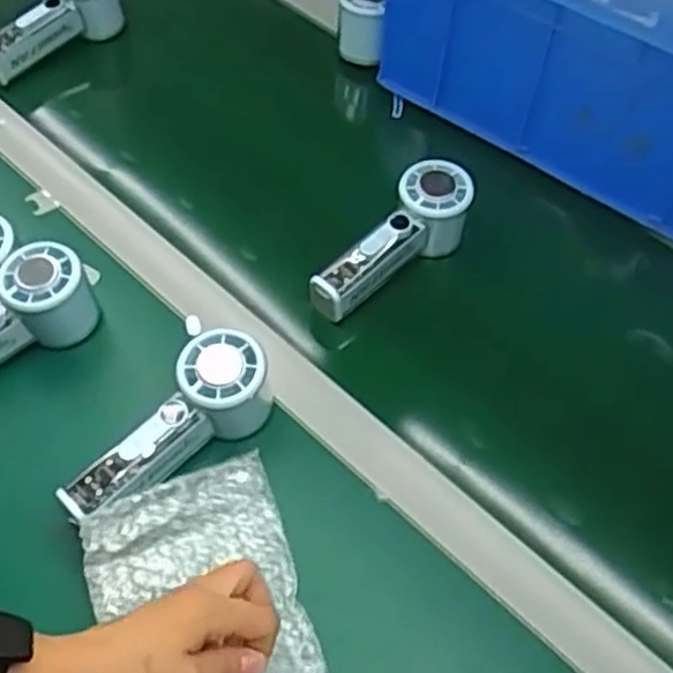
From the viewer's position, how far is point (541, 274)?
664mm

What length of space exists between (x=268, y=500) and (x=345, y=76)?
19.20 inches

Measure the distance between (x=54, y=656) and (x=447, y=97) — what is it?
0.562m

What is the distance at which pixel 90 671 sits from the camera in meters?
0.370

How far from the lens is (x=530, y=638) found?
502 mm

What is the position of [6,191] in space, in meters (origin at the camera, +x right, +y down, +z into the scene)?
(-0.302, -0.133, 0.748)

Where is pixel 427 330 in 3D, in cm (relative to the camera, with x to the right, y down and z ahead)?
(7.5, -0.5, 66.9)

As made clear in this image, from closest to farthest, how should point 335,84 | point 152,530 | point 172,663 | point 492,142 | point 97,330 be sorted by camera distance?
1. point 172,663
2. point 152,530
3. point 97,330
4. point 492,142
5. point 335,84

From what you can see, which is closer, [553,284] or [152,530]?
[152,530]

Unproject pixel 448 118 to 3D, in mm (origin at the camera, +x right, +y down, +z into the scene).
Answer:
(103, -201, 751)

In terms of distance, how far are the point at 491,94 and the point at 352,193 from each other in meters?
0.223

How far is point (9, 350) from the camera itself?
580mm

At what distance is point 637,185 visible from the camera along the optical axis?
663 mm

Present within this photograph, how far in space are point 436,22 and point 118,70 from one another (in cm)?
34.2

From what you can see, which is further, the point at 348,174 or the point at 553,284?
the point at 348,174

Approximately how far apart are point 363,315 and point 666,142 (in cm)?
27.4

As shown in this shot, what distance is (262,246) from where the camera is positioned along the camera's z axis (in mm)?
1010

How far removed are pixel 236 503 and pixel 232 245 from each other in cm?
58.1

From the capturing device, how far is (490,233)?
0.676 metres

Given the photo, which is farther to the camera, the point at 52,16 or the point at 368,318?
the point at 52,16

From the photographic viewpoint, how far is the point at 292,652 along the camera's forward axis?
0.482 meters

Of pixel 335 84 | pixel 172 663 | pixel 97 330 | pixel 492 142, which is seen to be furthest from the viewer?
pixel 335 84

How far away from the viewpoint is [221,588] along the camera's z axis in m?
0.426
